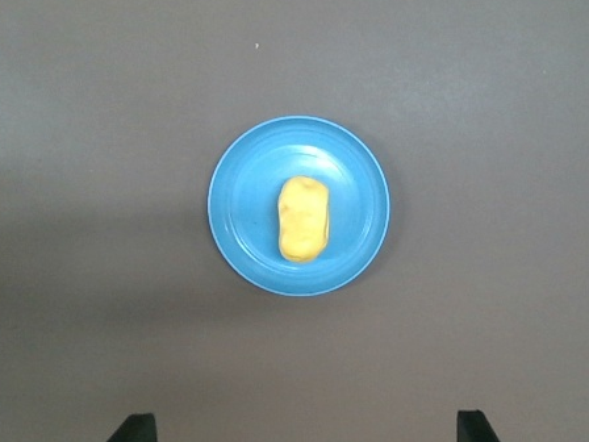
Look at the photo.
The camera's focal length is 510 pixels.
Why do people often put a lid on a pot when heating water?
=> A lid traps heat and steam, so the water boils sooner.
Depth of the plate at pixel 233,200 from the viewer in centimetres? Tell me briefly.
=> Approximately 57.1 centimeters.
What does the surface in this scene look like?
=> It is a plain, smooth grey-brown surface.
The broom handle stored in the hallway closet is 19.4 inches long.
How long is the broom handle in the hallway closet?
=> 19.4 inches
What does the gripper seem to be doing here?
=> It seems to be positioned above the scene, perhaps to pick up an object or put one down, though the photo alone doesn't make that certain.
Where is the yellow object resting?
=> The yellow object is resting on a round blue plate.
